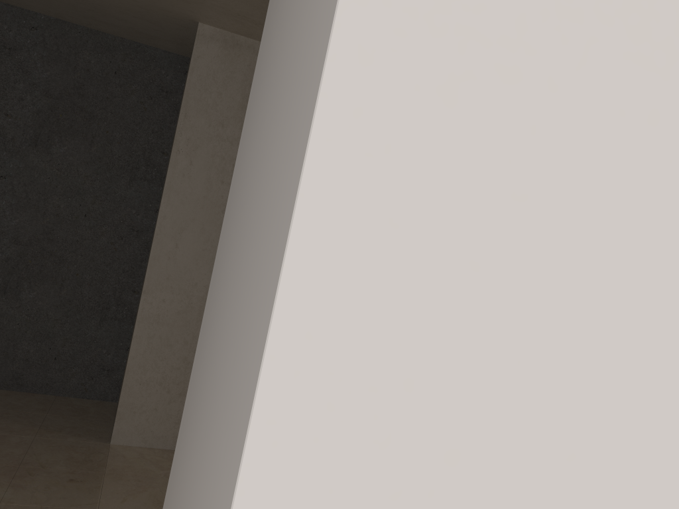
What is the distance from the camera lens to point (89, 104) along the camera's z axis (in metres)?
3.99

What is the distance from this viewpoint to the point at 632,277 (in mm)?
736

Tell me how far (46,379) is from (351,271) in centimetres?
403

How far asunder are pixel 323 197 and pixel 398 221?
0.09m

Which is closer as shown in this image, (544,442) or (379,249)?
(379,249)

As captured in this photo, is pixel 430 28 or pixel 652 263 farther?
pixel 652 263

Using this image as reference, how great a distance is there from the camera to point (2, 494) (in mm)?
2604

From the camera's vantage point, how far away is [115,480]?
2964 mm

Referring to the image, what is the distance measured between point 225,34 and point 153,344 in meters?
1.87

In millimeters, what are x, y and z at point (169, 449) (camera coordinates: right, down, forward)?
(-1014, 1160, 3504)

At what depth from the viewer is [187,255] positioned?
347cm

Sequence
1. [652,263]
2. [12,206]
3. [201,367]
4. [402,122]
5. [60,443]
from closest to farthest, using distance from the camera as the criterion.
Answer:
1. [402,122]
2. [652,263]
3. [201,367]
4. [60,443]
5. [12,206]

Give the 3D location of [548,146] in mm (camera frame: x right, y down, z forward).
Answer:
(244, -127, 687)

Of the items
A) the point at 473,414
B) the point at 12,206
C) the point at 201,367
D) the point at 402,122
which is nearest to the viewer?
the point at 402,122

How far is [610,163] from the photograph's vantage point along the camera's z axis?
0.72 metres

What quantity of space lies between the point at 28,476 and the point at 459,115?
117 inches

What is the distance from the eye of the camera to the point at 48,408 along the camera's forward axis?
3.76 m

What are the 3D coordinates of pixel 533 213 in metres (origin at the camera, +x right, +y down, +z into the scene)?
(0.23, -0.05, 0.69)

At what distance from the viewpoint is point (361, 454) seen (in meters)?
0.64

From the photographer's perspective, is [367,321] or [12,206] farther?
[12,206]

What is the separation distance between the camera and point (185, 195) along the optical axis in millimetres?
3446

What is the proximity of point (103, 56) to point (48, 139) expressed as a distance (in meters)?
0.68

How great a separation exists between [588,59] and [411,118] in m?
0.24
